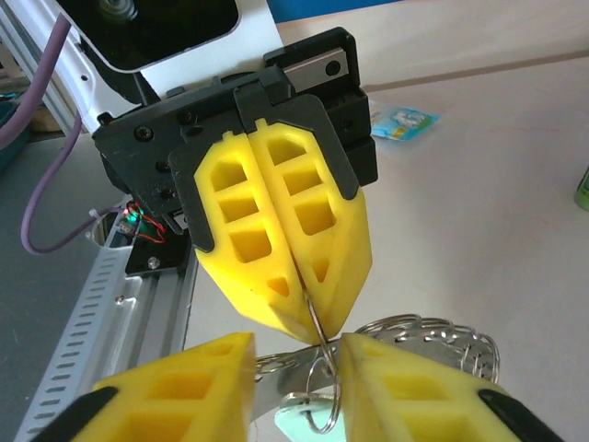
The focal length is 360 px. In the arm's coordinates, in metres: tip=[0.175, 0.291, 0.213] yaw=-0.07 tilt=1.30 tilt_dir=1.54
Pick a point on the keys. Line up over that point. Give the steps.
Keys: at (296, 427)
Going straight down, the gripper lands at: (302, 370)
Gap right in the picture ≈ -0.004 m
Gap up in the picture ≈ -0.008 m
Picture right, in the arm's axes = (cos(yaw), sin(yaw)) = (cos(-0.07), sin(-0.07)) = (0.998, -0.070)
Picture up, in the arm's axes = (-sin(yaw), cos(yaw)) = (0.070, 0.998)
Move = gap right * picture right + gap up * picture up = -0.004 * (0.998, -0.070) + (-0.008) * (0.070, 0.998) = (-0.005, -0.008) m
New position = tip + move = (0.175, 0.291) + (-0.005, -0.008) = (0.170, 0.283) m
Length of the move = sqrt((-0.005)^2 + (-0.008)^2) = 0.009 m
Lined up to begin with (within 0.02 m)? 0.009 < 0.02, so yes
